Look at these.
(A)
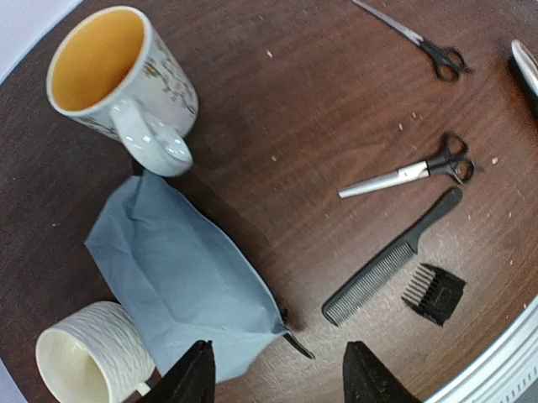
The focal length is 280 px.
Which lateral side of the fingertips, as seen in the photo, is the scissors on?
right
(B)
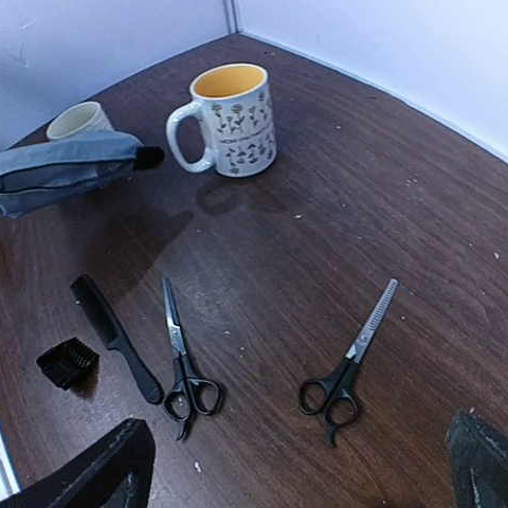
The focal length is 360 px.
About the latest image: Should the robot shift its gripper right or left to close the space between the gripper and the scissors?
right
